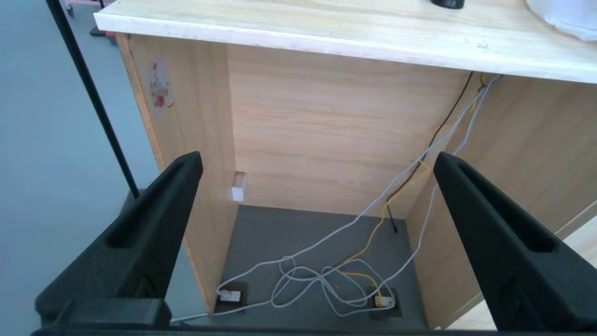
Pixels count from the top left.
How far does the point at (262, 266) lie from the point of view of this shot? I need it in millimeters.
1213mm
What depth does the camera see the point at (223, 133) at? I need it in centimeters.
95cm
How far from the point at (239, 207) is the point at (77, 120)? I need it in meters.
1.05m
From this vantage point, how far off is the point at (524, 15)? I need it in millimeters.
493mm
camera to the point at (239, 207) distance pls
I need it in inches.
54in
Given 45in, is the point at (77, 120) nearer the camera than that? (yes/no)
no
